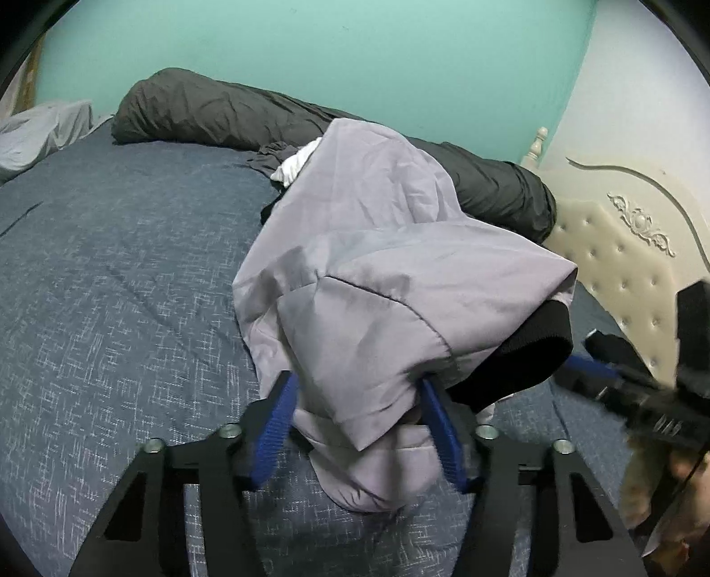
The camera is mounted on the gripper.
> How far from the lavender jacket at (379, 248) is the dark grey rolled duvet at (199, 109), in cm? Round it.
~82 cm
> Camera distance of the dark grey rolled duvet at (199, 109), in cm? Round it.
~58 cm
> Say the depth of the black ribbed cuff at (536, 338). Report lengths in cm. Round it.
~10 cm
